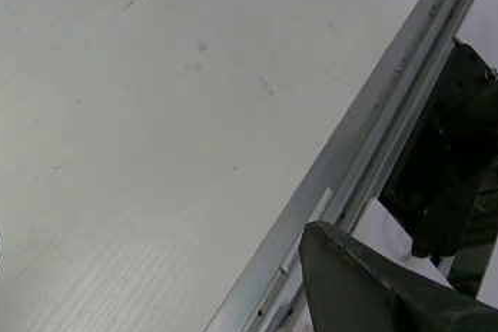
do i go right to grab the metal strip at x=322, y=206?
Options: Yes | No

Yes

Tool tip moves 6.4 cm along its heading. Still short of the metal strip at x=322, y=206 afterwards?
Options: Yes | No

Yes

